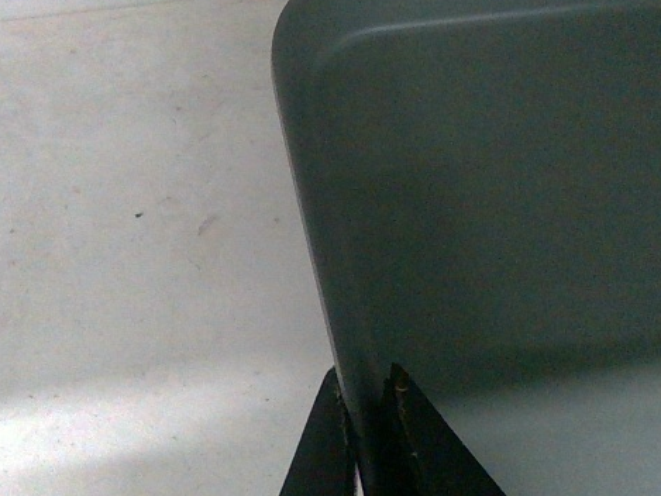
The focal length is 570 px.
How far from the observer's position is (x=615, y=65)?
15.1 centimetres

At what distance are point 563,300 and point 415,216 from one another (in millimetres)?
34

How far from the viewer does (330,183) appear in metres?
0.127

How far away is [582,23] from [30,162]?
19.7cm

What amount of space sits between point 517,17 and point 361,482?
0.422 ft

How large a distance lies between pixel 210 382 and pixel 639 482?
11.6 cm

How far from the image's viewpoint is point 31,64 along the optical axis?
0.840 feet

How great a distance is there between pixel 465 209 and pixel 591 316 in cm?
3.3

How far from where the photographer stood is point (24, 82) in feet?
0.818

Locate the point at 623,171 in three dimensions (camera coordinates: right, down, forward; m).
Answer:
(0.068, -0.018, 0.133)

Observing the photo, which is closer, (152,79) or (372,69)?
(372,69)

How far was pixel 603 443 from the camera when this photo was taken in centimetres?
10.4

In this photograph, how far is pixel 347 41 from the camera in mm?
146

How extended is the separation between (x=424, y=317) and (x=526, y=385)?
0.022m

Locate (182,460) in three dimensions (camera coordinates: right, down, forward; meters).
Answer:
(-0.042, 0.060, 0.159)

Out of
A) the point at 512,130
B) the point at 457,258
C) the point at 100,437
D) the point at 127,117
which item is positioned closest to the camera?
the point at 457,258

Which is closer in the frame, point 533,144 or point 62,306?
point 533,144

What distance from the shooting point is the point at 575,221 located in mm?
124

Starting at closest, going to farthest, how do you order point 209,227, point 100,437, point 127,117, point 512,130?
point 512,130 < point 100,437 < point 209,227 < point 127,117

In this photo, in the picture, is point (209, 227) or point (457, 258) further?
point (209, 227)

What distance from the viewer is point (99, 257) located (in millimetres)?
196

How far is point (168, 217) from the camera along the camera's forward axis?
206 mm

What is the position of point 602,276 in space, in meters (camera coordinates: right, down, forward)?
(0.055, 0.006, 0.116)
